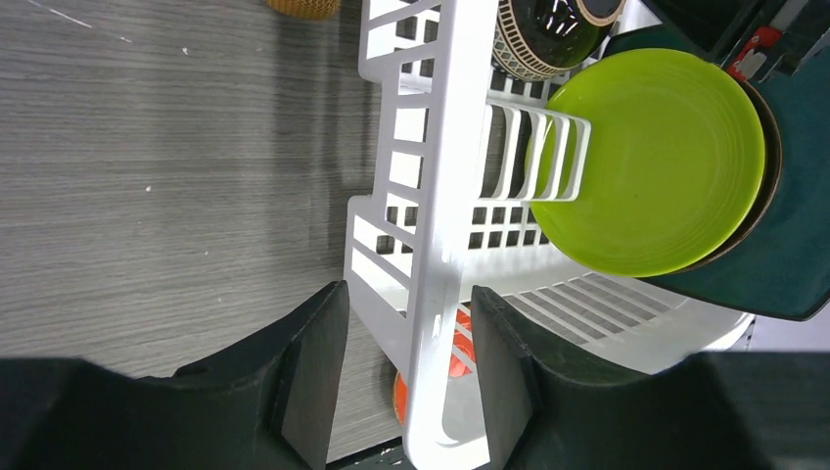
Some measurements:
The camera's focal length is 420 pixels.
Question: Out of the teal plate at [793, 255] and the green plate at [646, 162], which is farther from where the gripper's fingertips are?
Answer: the teal plate

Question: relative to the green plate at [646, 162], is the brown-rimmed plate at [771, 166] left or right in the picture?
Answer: right

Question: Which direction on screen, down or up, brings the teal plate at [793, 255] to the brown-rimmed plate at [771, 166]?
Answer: up

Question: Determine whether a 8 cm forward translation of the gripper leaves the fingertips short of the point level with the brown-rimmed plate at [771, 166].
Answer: yes

